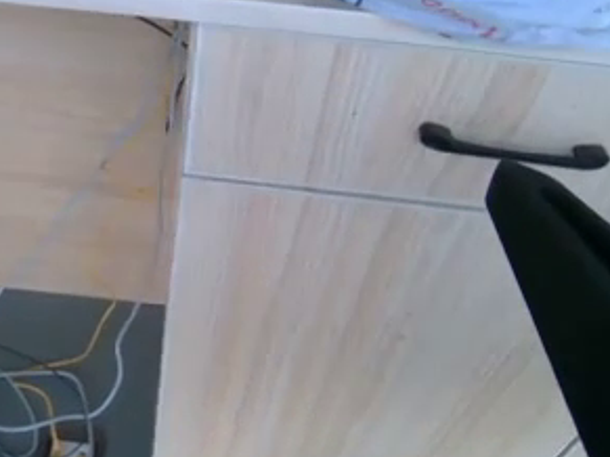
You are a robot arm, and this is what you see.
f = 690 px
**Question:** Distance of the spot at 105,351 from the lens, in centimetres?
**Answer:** Approximately 130.8 cm.

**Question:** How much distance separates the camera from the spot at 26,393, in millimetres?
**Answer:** Approximately 1229 mm.

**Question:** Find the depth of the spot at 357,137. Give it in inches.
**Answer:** Approximately 20.0 in.

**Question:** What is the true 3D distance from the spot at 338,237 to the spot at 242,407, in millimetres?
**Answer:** Approximately 288 mm.

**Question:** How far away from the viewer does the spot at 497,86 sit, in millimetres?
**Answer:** Approximately 484 mm.

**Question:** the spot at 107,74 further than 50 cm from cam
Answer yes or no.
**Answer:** Yes.

